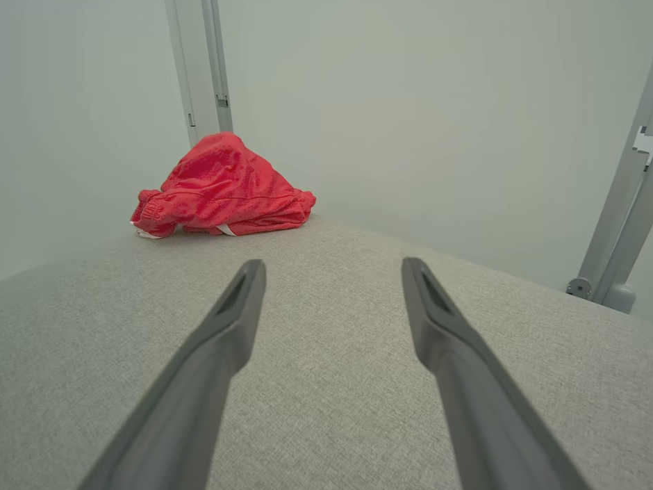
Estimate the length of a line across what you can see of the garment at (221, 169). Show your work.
Physical size ≈ 14.7 cm
Edge pixels: (220, 133), (224, 232)
Size in pixels = √((224 - 220)² + (232 - 133)²) = 99 px
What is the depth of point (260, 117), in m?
0.983
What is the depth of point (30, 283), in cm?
39.6
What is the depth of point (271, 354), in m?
0.275
